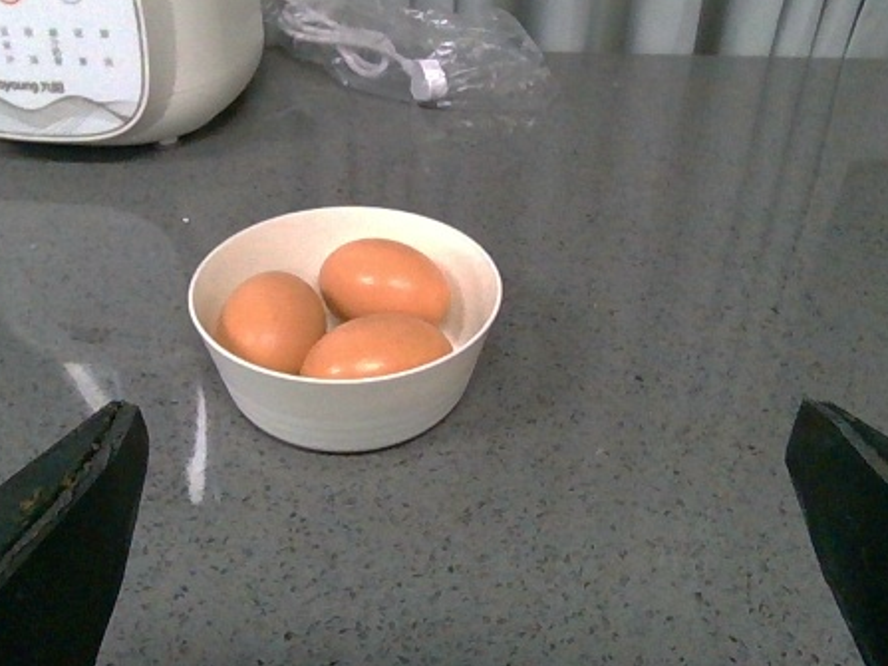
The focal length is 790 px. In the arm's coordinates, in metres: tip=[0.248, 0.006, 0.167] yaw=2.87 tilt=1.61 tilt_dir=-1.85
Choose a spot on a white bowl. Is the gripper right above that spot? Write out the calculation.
White bowl: pixel (314, 414)
Where the gripper would land: below the picture
Error right in the picture ≈ -0.035 m
Error up in the picture ≈ 0.134 m
Picture right, in the arm's axes = (cos(yaw), sin(yaw)) = (cos(2.87), sin(2.87)) = (-0.963, 0.268)
Picture up, in the arm's axes = (-sin(yaw), cos(yaw)) = (-0.268, -0.963)
Move = error right × picture right + error up × picture up = -0.035 × (-0.963, 0.268) + 0.134 × (-0.268, -0.963) = (-0.002, -0.138) m
Target = tip + move = (0.248, 0.006) + (-0.002, -0.138) = (0.246, -0.132) m
Distance to move = √((-0.002)² + (-0.138)²) = 0.138 m
Lined up (within 0.02 m)? 0.138 ≥ 0.02, so no
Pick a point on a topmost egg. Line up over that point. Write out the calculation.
Topmost egg: pixel (376, 275)
Where the gripper would land: below the picture
Error right in the picture ≈ -0.015 m
Error up in the picture ≈ 0.206 m
Picture right, in the arm's axes = (cos(yaw), sin(yaw)) = (cos(2.87), sin(2.87)) = (-0.963, 0.268)
Picture up, in the arm's axes = (-sin(yaw), cos(yaw)) = (-0.268, -0.963)
Move = error right × picture right + error up × picture up = -0.015 × (-0.963, 0.268) + 0.206 × (-0.268, -0.963) = (-0.041, -0.202) m
Target = tip + move = (0.248, 0.006) + (-0.041, -0.202) = (0.207, -0.196) m
Distance to move = √((-0.041)² + (-0.202)²) = 0.206 m
Lined up before moving (within 0.02 m)? 0.206 ≥ 0.02, so no
